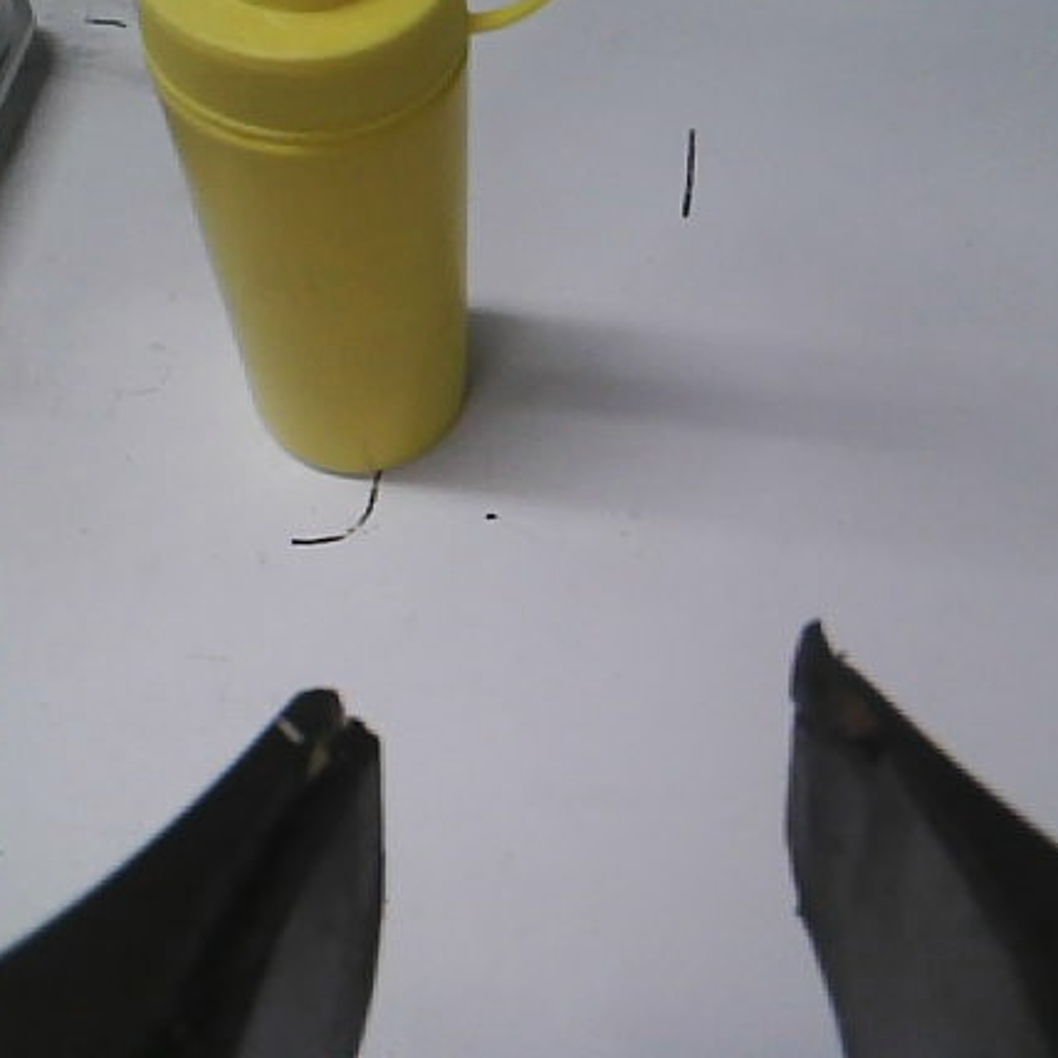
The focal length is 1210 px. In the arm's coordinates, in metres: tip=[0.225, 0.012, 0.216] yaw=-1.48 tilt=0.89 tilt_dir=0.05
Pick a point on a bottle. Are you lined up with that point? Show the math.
Bottle: pixel (305, 21)
Spot straight below the gripper: (544, 999)
Error right in the image ≈ -0.044 m
Error up in the image ≈ 0.140 m
Image right, in the arm's axes = (cos(yaw), sin(yaw)) = (cos(-1.48), sin(-1.48)) = (0.091, -0.996)
Image up, in the arm's axes = (-sin(yaw), cos(yaw)) = (0.996, 0.091)
Move = error right * image right + error up * image up = -0.044 * (0.091, -0.996) + 0.140 * (0.996, 0.091) = (0.135, 0.057) m
Goal = tip + move = (0.225, 0.012) + (0.135, 0.057) = (0.360, 0.069) m
Length of the move = sqrt(0.135^2 + 0.057^2) = 0.147 m
Lined up (within 0.02 m)? 0.147 >= 0.02, so no
